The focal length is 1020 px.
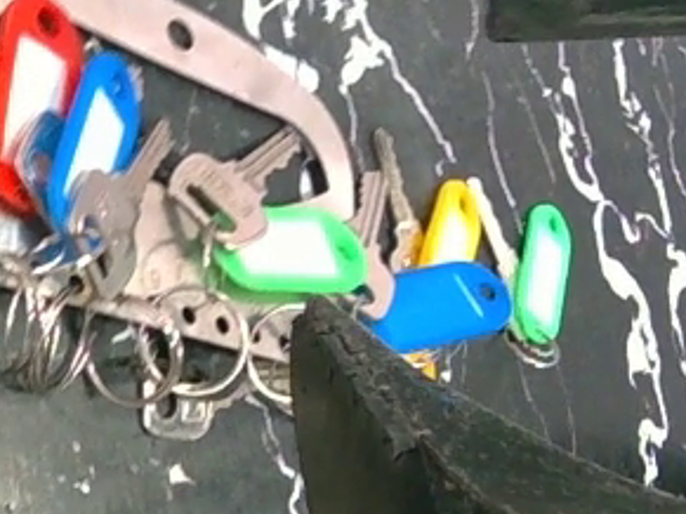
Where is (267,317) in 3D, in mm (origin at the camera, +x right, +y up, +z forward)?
(-18, -14, 242)

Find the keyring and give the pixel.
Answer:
(201, 45)

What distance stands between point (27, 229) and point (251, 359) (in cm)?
6.7

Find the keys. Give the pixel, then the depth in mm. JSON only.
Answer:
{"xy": [274, 255], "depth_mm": 241}

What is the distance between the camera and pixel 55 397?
20.8cm

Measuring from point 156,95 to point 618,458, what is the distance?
8.51 inches

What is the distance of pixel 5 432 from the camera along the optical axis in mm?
198

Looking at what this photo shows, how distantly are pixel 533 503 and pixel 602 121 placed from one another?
1.094 feet

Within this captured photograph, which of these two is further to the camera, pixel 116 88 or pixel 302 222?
pixel 302 222

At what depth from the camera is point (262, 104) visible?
0.262 meters

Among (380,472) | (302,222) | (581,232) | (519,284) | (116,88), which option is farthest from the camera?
(581,232)

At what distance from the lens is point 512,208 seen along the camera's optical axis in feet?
1.125

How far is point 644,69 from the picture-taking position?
0.426 metres

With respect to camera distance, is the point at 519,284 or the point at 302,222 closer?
the point at 302,222

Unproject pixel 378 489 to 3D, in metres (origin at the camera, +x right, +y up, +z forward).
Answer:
(0.003, -0.020, 0.093)

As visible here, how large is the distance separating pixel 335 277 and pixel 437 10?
115 mm

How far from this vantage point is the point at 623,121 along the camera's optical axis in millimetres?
407

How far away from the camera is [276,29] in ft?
0.894

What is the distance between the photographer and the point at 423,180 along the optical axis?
311 millimetres
